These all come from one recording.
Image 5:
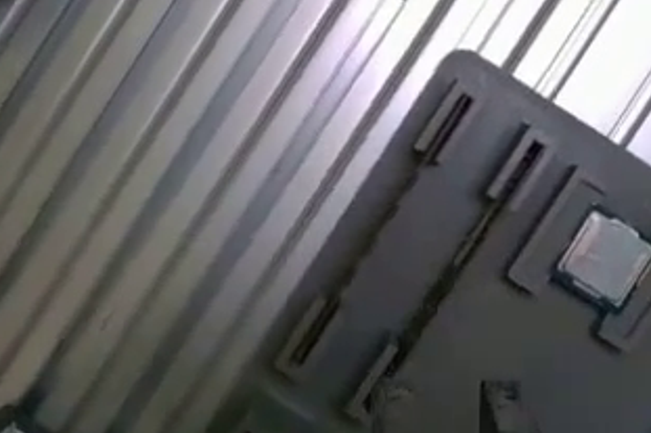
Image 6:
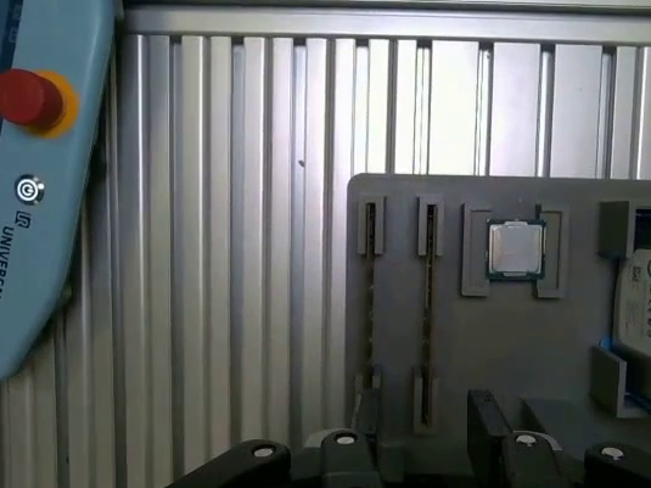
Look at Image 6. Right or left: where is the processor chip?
right
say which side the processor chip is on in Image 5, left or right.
right
